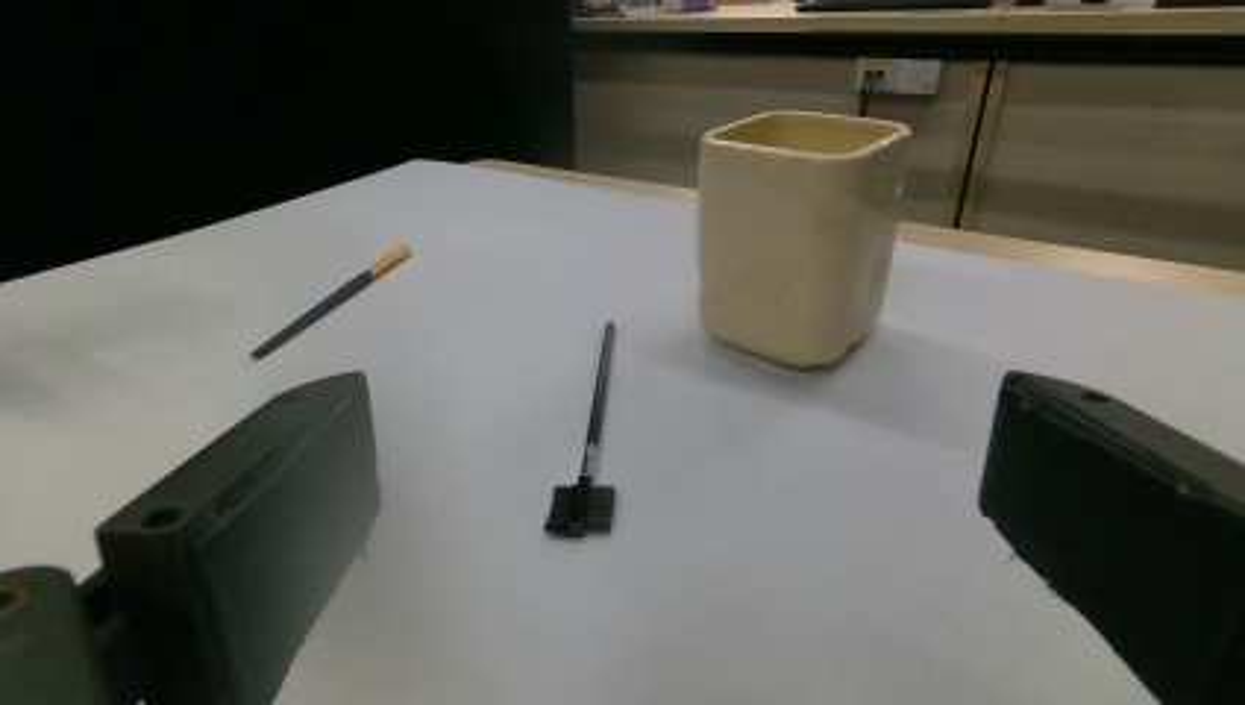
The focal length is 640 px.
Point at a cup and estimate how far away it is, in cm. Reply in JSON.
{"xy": [803, 168], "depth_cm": 27.1}
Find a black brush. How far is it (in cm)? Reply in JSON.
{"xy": [582, 512], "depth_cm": 24.5}
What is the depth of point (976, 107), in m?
1.322
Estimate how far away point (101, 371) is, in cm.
36.2
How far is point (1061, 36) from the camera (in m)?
0.911
